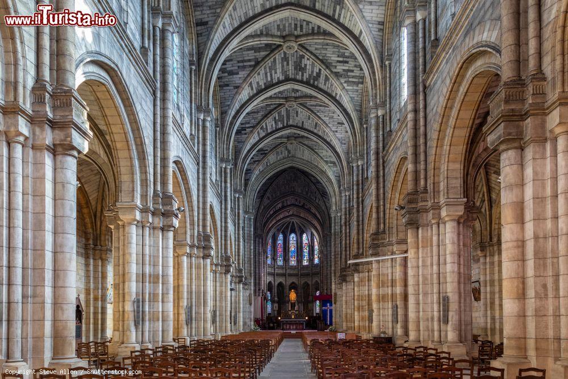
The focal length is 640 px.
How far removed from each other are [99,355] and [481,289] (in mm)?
21298

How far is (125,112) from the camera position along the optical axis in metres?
20.4

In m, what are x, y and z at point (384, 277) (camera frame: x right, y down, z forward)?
(5.19, 4.53, 33.28)

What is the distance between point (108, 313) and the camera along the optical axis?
3484cm

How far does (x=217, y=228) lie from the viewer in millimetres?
41906

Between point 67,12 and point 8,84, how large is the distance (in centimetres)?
247

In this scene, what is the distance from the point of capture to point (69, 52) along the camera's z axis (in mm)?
13758

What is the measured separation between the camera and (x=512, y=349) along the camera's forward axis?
1294 centimetres

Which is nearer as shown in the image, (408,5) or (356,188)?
(408,5)

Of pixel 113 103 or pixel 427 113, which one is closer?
pixel 113 103

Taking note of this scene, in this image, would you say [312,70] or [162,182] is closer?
[162,182]

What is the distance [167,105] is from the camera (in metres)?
24.5

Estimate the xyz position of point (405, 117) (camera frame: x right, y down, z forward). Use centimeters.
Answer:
(501, -294, 2641)

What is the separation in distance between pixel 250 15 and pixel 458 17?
1833 centimetres

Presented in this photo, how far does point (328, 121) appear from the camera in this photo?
51281 mm

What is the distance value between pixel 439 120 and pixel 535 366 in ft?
33.8

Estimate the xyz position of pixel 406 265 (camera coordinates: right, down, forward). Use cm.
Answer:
(551, 342, 2892)

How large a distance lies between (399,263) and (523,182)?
15.7 m

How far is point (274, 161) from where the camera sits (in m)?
62.2

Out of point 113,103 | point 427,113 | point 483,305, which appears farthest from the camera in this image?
point 483,305

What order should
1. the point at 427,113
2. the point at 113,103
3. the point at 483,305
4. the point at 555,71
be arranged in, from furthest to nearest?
the point at 483,305 > the point at 427,113 > the point at 113,103 > the point at 555,71

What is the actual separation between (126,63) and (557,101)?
1304 centimetres

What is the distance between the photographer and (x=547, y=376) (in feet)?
39.4
